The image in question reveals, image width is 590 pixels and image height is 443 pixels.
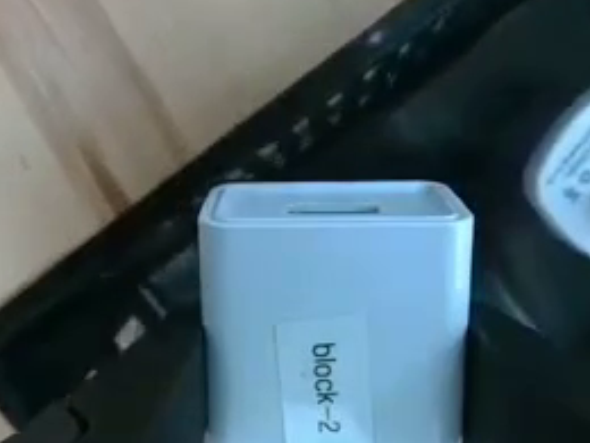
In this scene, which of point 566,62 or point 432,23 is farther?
point 566,62

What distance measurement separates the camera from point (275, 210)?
0.099 meters

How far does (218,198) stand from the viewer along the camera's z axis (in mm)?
103

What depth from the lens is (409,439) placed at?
10.1cm

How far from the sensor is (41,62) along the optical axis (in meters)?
0.155

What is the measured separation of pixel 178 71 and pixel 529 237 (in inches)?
3.36

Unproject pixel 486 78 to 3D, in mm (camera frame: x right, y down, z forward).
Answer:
(41, -31, 159)

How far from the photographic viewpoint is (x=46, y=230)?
0.161m

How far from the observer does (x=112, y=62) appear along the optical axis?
155 mm

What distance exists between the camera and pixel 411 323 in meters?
0.097

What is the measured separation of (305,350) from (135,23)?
89 millimetres

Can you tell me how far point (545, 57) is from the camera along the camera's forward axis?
0.159 metres

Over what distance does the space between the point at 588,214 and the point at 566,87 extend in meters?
0.041

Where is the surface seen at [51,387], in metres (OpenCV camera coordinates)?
(-0.038, 0.026, 0.115)

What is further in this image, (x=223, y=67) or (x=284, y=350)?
(x=223, y=67)

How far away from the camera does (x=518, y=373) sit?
8.2 cm

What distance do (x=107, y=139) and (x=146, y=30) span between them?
0.080 ft

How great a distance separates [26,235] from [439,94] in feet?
0.312

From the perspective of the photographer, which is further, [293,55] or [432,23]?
[293,55]

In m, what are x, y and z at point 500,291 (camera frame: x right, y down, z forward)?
(0.046, 0.016, 0.169)

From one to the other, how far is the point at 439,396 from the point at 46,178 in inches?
3.93
